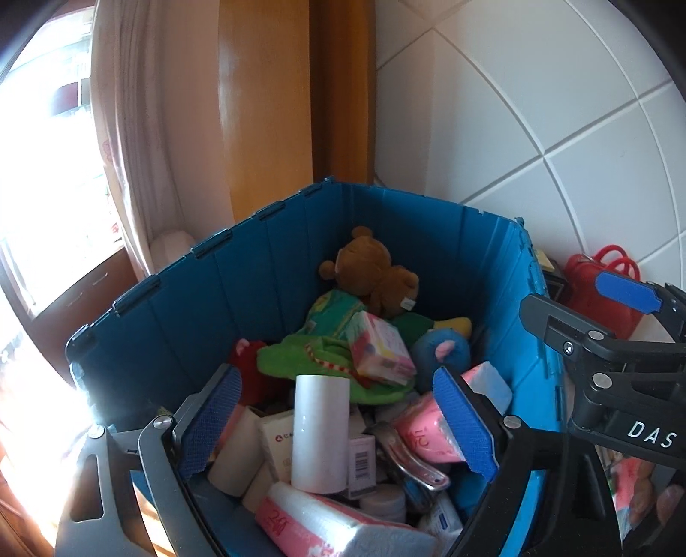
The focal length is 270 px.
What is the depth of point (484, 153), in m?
0.508
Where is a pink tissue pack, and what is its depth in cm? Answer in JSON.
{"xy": [382, 358], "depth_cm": 29.0}
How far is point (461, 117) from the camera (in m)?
0.481
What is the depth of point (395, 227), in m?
0.529
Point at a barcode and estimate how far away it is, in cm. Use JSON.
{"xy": [360, 457], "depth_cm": 20.0}
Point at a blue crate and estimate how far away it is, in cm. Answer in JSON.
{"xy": [251, 281], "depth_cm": 37.4}
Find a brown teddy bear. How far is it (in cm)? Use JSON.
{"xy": [363, 271], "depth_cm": 50.2}
